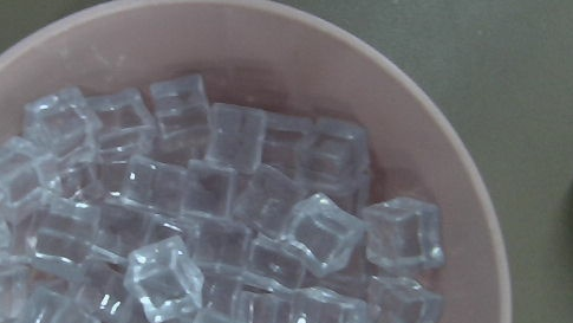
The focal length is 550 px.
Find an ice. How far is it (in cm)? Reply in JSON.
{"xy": [404, 311], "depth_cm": 20.6}
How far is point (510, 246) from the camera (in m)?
0.281
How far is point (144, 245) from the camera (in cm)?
21.2
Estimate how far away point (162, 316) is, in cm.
20.7
